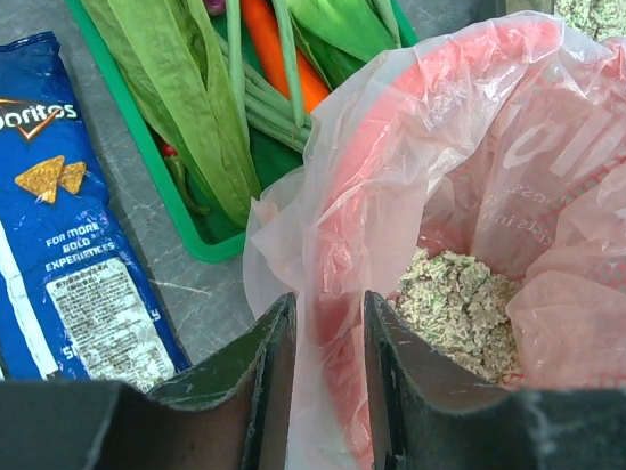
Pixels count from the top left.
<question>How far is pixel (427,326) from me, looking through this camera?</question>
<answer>Roughly 37.2 cm.</answer>
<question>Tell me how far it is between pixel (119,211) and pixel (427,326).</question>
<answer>Roughly 26.7 cm.</answer>
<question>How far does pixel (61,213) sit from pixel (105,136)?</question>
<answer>Roughly 8.8 cm.</answer>
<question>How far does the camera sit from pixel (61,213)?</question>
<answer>Roughly 31.5 cm.</answer>
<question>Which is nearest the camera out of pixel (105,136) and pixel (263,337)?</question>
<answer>Pixel (263,337).</answer>
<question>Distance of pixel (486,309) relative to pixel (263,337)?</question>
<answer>Roughly 31.0 cm.</answer>
